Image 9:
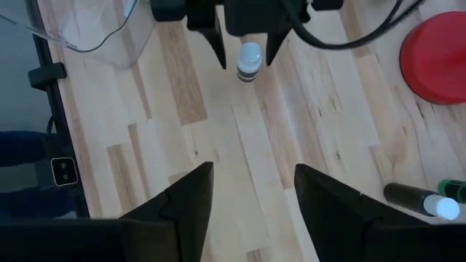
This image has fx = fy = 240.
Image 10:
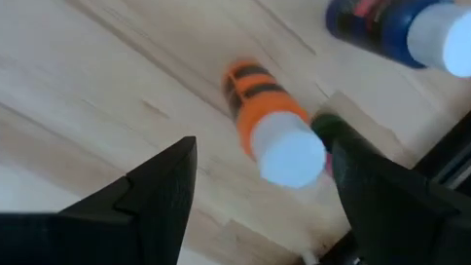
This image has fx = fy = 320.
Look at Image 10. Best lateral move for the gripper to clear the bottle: left.
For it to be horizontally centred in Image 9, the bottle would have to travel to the left.
